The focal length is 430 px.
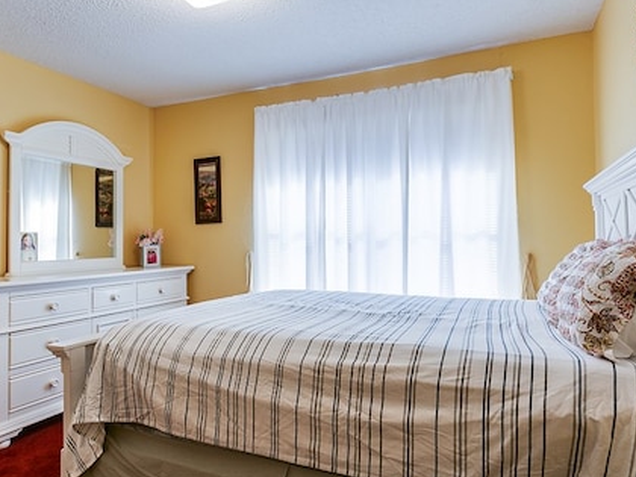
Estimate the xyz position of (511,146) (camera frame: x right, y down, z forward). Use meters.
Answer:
(1.28, -0.62, 2.96)

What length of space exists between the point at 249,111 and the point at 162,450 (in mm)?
2947

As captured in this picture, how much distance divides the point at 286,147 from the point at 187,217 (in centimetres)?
125

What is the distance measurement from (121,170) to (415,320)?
3.05 meters

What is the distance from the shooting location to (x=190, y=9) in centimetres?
241

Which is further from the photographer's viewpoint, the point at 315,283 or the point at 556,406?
the point at 315,283

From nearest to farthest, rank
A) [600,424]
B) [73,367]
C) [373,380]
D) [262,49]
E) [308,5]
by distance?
[600,424], [373,380], [73,367], [308,5], [262,49]

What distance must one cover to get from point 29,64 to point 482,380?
3.54 meters

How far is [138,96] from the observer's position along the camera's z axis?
151 inches

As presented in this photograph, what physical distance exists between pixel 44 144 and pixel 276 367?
2751 millimetres

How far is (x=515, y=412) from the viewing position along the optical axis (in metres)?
1.12

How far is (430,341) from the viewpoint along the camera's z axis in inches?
54.8

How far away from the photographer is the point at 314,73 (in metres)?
3.42

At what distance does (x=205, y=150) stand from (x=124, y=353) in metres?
2.70

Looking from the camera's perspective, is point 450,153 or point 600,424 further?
point 450,153

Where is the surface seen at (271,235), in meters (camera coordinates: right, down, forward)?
(-0.41, -0.03, 3.64)

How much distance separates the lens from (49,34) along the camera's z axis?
8.52 feet

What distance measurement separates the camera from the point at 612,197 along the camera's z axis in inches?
86.9

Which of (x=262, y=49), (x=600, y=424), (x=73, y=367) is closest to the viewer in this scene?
(x=600, y=424)

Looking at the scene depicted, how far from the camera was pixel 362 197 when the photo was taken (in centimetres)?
335

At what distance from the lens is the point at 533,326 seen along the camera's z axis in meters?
1.64

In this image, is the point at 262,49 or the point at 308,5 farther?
the point at 262,49

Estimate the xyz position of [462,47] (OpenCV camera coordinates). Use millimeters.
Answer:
(995, -1329, 3049)
